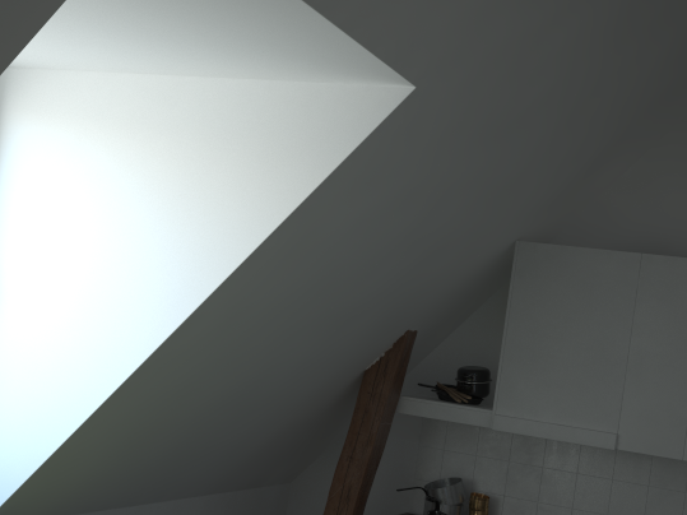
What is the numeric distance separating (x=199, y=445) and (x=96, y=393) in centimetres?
102

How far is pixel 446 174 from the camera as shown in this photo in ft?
13.7

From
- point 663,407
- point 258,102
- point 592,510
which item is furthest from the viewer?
point 592,510

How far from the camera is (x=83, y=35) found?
346cm

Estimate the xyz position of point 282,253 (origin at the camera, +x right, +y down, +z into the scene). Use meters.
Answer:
(-0.20, -0.01, 3.81)

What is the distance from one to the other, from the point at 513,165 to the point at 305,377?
51.4 inches

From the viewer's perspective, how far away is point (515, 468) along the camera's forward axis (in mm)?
5716

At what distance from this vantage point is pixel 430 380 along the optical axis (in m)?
5.96

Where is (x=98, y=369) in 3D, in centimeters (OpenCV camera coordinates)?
(-83, 38, 384)

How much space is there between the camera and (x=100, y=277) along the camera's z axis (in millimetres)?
3881

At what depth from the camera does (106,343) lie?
3839mm

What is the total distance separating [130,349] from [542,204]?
88.1 inches

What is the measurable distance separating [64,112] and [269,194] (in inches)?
34.6

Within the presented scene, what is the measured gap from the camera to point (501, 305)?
5851 millimetres

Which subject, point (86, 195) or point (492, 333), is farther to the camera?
point (492, 333)

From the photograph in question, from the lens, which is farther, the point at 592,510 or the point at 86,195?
the point at 592,510

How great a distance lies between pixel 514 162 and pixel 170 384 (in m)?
1.63

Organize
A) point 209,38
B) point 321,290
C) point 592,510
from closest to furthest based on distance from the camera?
point 209,38 → point 321,290 → point 592,510

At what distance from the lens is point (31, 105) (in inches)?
161

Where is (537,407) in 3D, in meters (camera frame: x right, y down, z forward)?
(0.91, 0.70, 5.25)

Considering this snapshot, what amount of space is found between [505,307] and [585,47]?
201cm

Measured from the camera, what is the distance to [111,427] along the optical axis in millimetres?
4020
